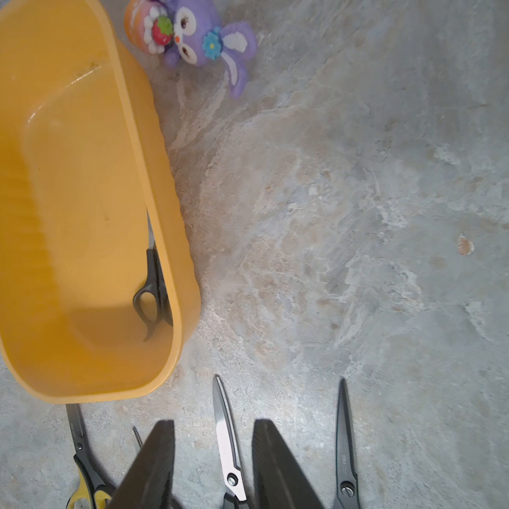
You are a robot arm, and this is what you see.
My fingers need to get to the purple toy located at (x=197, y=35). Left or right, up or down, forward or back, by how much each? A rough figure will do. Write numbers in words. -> Left: twelve millimetres, then up: one hundred thirty millimetres, then forward: one hundred sixty millimetres.
